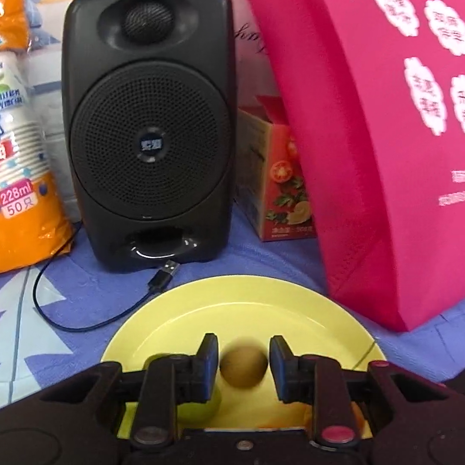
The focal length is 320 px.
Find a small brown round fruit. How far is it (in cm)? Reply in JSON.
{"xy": [244, 366], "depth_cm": 18.4}
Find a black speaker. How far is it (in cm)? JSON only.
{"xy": [150, 128], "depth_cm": 19.6}
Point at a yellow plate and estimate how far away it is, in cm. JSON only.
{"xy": [253, 299], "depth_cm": 23.4}
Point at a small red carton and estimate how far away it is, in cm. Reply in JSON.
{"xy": [283, 183], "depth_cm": 27.2}
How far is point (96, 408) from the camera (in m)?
0.068
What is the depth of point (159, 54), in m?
0.172
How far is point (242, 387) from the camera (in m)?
0.183
